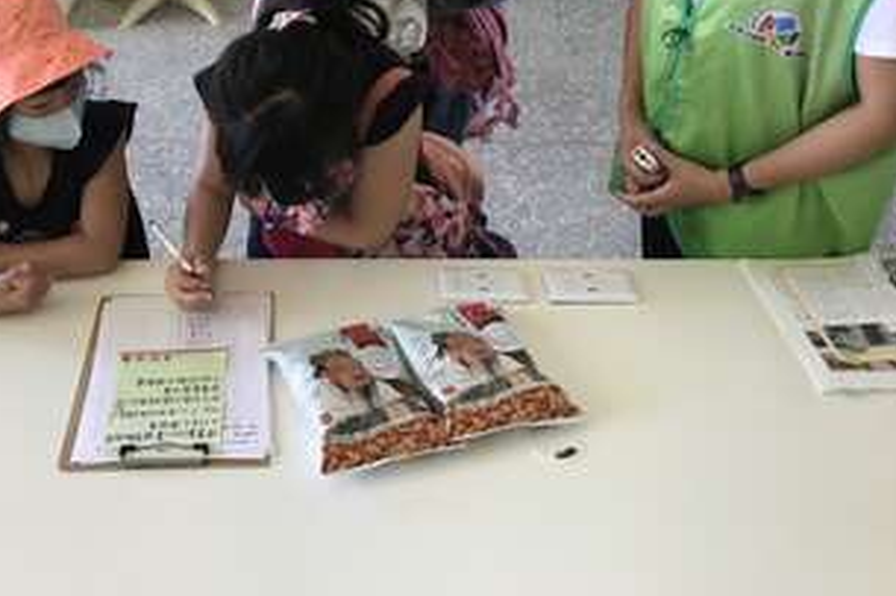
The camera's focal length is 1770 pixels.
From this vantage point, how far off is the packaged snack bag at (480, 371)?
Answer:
About 2.08 m.
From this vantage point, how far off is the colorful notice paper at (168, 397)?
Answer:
About 2.07 m.
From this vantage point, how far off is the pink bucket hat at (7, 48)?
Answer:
About 2.24 m.
